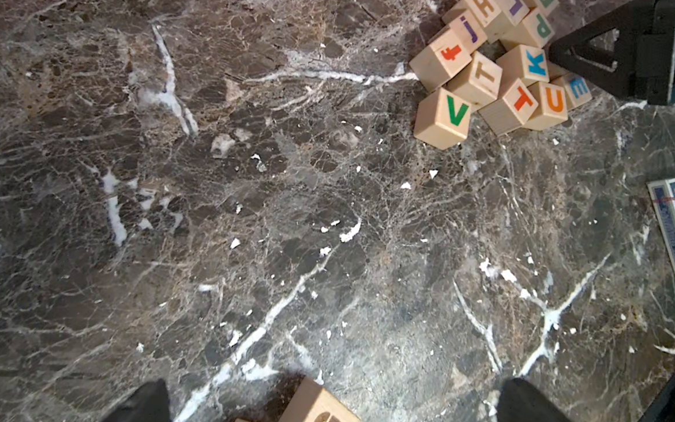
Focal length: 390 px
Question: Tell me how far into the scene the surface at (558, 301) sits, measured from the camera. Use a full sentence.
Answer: From where the picture was taken, the surface at (558, 301) is about 0.342 metres away.

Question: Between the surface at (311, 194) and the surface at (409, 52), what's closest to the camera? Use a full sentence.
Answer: From the camera's viewpoint, the closer of the surface at (311, 194) and the surface at (409, 52) is the surface at (311, 194).

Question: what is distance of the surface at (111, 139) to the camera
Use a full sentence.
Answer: The surface at (111, 139) appears at a camera distance of 0.220 metres.

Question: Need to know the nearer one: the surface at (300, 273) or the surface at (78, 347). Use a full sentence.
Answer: Of the surface at (300, 273) and the surface at (78, 347), the one in front from the camera's view is the surface at (78, 347).

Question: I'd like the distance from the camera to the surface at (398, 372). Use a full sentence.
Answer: By my estimate, the surface at (398, 372) is 0.273 metres from the camera.

